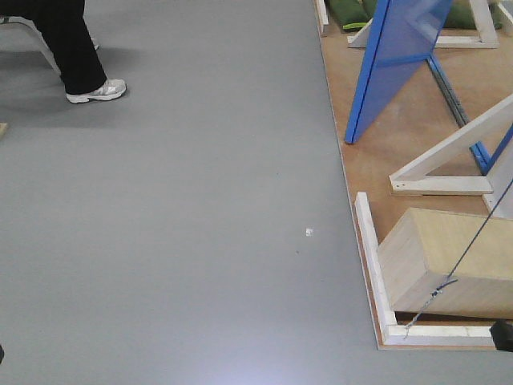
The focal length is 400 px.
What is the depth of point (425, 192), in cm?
162.9
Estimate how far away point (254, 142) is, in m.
1.860
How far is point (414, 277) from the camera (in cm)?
113.4
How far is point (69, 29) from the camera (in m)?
1.806
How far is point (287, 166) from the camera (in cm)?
177.1
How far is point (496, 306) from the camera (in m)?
1.211
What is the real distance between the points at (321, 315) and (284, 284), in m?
0.162
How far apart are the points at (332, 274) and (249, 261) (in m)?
0.302
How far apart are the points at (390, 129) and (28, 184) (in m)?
1.661
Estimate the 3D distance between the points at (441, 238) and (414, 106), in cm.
109.1
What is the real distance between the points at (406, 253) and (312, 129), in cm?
91.6
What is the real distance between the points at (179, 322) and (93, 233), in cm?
52.8
